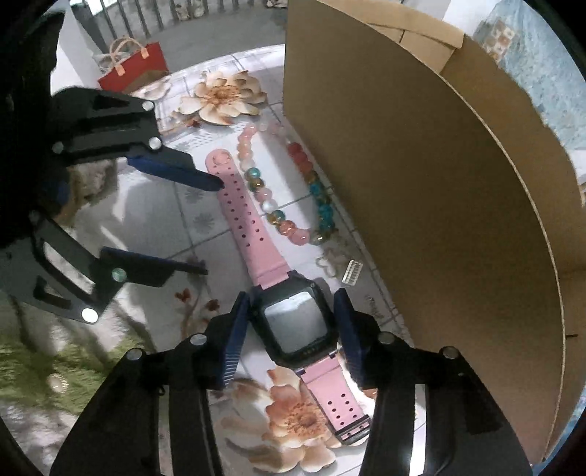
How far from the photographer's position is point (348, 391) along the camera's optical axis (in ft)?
0.32

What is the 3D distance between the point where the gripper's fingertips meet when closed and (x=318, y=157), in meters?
0.09

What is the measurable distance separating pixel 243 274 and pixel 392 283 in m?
0.08

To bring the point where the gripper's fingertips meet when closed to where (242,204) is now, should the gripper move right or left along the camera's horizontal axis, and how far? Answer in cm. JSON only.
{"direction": "left", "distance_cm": 2.8}

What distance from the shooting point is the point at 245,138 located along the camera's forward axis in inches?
5.24

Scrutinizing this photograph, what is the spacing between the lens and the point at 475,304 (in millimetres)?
63

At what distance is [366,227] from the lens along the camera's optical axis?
11.8 cm

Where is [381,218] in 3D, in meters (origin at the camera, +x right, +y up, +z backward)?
(0.045, 0.012, -0.104)

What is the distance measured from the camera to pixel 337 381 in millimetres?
100

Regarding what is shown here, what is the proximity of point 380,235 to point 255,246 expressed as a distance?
0.07 meters

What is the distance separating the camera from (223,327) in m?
0.08

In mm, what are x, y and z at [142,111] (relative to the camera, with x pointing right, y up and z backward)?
(-73, 65, -79)

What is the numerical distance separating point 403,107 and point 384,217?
0.178 ft

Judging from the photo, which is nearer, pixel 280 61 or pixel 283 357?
pixel 283 357

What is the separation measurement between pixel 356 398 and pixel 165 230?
0.14m

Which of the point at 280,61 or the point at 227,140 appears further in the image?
the point at 280,61

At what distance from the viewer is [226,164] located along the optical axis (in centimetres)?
12.7

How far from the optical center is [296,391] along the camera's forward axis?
0.313 feet

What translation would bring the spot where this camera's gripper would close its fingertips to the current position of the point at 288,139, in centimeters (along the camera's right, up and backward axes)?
(-0.3, 10.3, -0.6)

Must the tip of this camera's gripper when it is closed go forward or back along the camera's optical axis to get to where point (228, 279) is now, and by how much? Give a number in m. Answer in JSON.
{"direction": "back", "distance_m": 0.020}

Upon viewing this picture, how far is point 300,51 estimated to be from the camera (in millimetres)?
95

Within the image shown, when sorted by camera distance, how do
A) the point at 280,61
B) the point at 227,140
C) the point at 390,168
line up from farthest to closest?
the point at 280,61
the point at 227,140
the point at 390,168

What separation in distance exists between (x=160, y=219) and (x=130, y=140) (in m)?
0.05

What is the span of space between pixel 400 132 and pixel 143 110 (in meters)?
0.12

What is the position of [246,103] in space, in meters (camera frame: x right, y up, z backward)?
(-0.033, 0.104, -0.143)

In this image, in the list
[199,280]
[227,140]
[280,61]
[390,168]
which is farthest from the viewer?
[280,61]

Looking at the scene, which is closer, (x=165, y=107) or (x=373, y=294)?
(x=373, y=294)
